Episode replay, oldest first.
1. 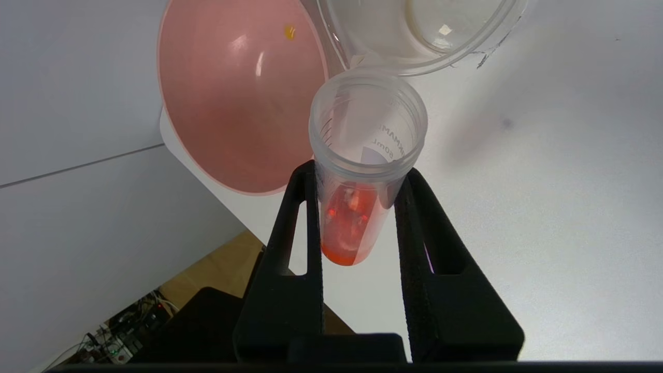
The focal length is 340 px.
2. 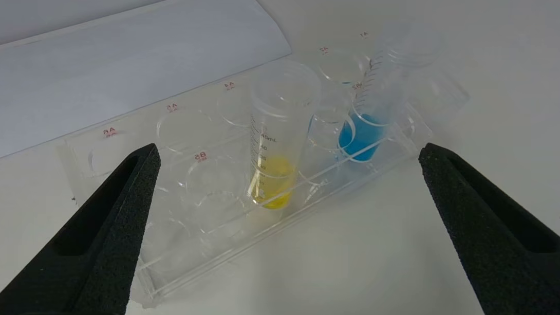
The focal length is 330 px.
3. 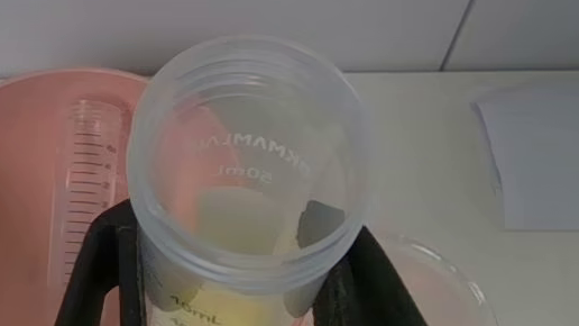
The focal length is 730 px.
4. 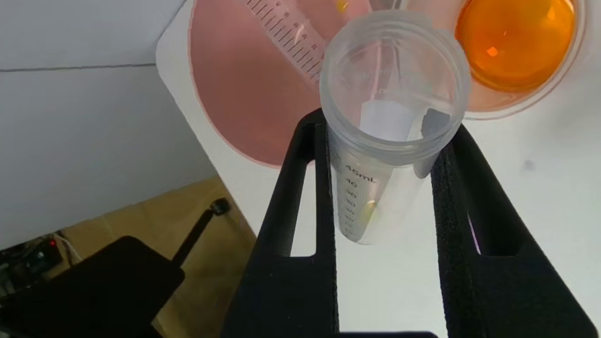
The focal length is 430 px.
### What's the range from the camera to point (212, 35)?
Around 31.8 cm.

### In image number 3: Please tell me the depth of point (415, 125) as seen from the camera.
It's roughly 44.4 cm from the lens.

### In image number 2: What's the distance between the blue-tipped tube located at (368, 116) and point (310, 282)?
approx 11.6 cm

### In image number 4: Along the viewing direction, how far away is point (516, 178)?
Its depth is about 27.5 cm.

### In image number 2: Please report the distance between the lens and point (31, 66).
Approximately 26.4 cm.

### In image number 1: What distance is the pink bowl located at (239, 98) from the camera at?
Somewhere near 28.9 cm.

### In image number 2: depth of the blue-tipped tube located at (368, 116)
That's 21.1 cm.

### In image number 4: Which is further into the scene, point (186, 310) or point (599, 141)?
Point (186, 310) is the farther one.

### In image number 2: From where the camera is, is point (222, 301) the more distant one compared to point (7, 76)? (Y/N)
N

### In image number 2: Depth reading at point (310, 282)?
About 22.4 cm from the camera.

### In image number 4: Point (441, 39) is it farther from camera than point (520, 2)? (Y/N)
N

